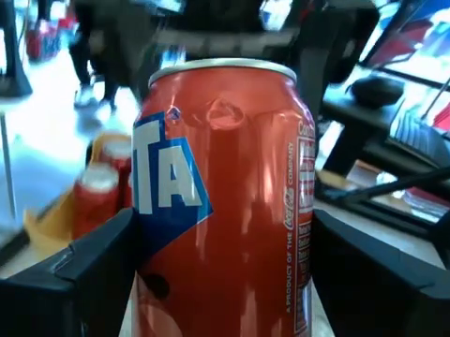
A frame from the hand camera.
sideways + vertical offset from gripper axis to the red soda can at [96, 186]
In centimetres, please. Shift 12.5 cm left and 10.0 cm down.
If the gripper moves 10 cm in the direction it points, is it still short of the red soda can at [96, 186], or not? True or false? True
